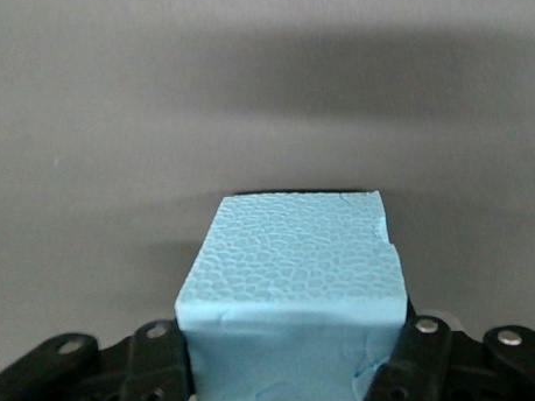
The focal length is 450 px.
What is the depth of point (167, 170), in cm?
15.8
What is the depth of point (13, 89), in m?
0.15
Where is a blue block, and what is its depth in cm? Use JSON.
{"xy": [291, 305], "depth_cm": 10.9}
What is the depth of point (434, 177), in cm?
16.0
